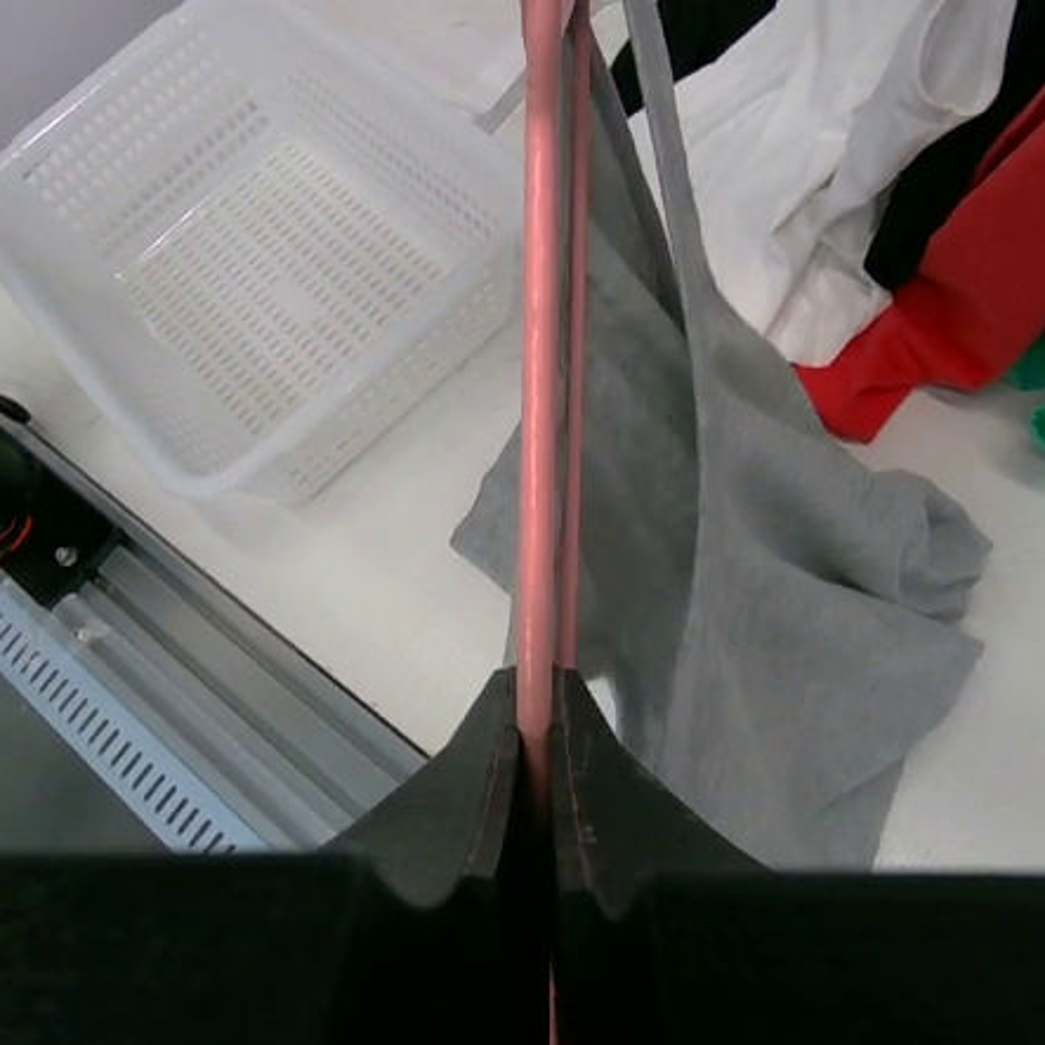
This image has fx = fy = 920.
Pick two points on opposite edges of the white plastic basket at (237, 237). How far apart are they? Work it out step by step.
Physical size ≈ 26.8 cm
Opposite edges: (83, 390), (427, 85)
Size in pixels = √((427 − 83)² + (390 − 85)²) = 460 px
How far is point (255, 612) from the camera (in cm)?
56.4
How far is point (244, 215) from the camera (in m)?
0.682
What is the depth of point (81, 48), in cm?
80.0
